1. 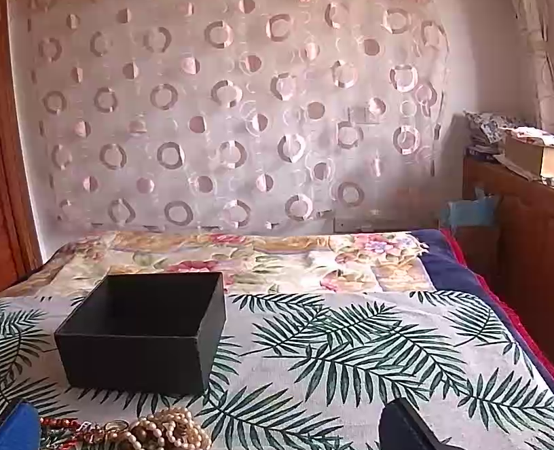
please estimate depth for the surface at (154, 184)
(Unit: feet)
Roughly 7.3 feet.
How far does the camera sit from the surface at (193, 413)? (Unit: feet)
I'd estimate 1.0 feet.
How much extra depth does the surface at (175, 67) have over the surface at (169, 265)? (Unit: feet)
2.3 feet.
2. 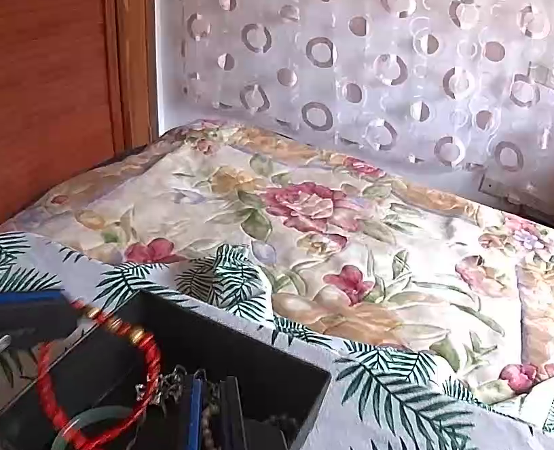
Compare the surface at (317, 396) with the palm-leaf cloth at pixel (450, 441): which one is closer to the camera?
The surface at (317, 396) is in front.
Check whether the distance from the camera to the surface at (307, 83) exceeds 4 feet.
yes
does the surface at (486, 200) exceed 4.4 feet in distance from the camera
yes
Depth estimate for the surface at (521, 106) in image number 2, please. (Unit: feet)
Roughly 5.3 feet.
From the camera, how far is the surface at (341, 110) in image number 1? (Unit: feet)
Maybe 7.0 feet.
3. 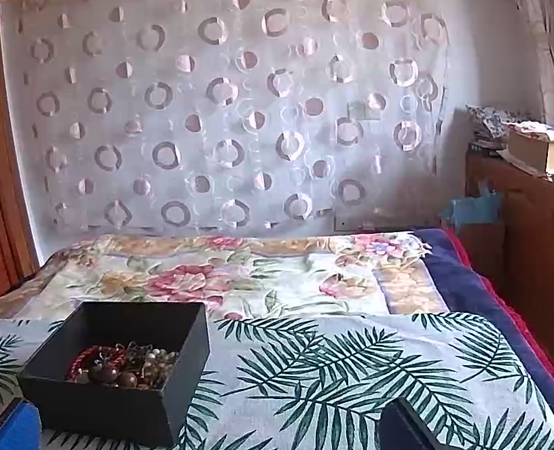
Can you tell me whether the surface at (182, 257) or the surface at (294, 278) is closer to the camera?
The surface at (294, 278) is the nearer one.
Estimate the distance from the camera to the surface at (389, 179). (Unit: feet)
Around 7.1 feet.
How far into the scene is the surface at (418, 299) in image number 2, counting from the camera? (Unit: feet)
2.6 feet, roughly.
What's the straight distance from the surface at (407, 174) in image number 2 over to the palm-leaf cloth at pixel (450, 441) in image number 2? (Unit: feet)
Around 6.1 feet.
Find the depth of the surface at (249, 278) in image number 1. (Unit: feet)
About 4.1 feet from the camera.
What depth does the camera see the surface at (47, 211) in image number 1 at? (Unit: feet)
The depth is 7.4 feet.
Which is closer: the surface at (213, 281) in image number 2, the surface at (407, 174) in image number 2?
The surface at (213, 281) in image number 2 is in front.
